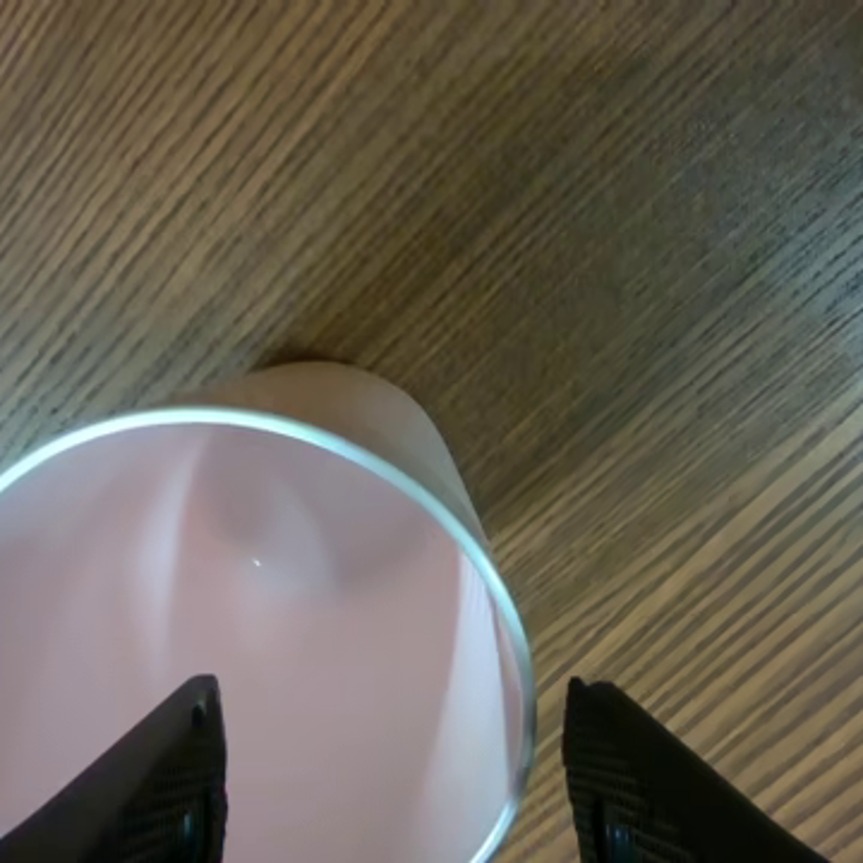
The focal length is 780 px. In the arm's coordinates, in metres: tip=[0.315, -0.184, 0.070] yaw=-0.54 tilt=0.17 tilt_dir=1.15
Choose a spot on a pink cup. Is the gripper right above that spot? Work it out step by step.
Pink cup: at (233, 538)
Going straight down, the gripper lands at: (423, 491)
Error right in the image: about -0.041 m
Error up in the image: about -0.008 m
Image right, in the arm's axes = (cos(yaw), sin(yaw)) = (cos(-0.54), sin(-0.54)) = (0.858, -0.514)
Image up, in the arm's axes = (-sin(yaw), cos(yaw)) = (0.514, 0.858)
Move = error right * image right + error up * image up = -0.041 * (0.858, -0.514) + (-0.008) * (0.514, 0.858) = (-0.039, 0.014) m
Goal = tip + move = (0.315, -0.184) + (-0.039, 0.014) = (0.276, -0.170) m
Length of the move = sqrt((-0.039)^2 + 0.014^2) = 0.041 m
Lined up (within 0.02 m)? 0.041 >= 0.02, so no
